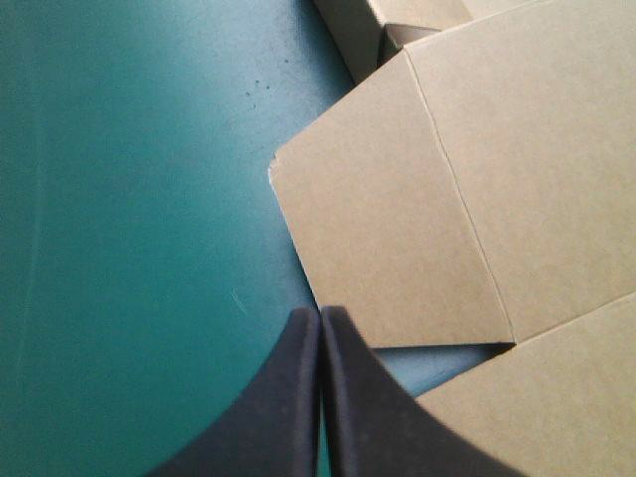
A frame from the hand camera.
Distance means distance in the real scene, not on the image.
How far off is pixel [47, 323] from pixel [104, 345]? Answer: 0.043 m.
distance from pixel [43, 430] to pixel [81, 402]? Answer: 0.027 m.
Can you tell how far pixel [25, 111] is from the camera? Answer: 0.388 m.
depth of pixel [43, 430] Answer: 0.304 m.
